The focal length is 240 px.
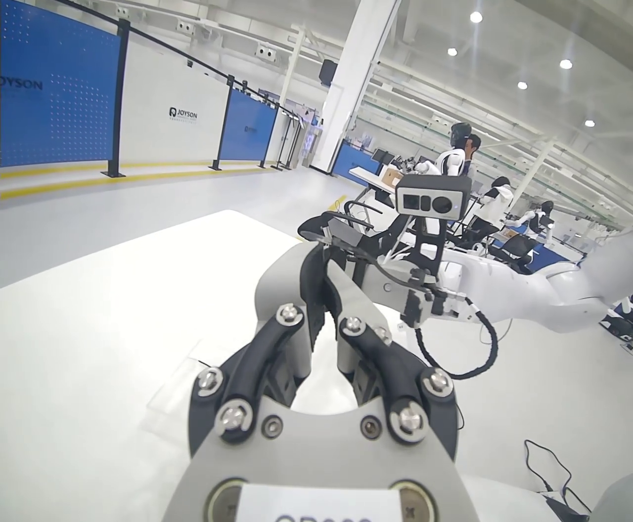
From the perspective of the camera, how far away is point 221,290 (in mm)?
446

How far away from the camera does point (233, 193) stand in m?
2.783

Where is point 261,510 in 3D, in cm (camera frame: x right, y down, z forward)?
(-1.2, 4.9, 4.3)

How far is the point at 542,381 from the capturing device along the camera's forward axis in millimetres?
1658

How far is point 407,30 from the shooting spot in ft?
12.529

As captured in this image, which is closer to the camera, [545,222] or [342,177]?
[545,222]

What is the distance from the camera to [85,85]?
1454 mm

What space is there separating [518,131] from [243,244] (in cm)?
613.9

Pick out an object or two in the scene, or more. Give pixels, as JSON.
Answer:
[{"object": "clear plastic sleeve", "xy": [172, 391]}]

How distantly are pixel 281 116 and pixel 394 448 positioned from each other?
472.9 cm

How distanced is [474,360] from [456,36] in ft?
16.086

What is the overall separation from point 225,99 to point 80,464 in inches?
135.25

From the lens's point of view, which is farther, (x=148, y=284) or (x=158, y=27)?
(x=158, y=27)

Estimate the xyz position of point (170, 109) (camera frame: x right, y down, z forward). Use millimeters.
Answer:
(-1463, -1471, 2199)

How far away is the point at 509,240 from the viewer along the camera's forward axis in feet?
10.238

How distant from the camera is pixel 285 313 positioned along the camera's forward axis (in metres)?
0.087

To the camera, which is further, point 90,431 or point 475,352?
point 475,352

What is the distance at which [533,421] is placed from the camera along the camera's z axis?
131.2 cm
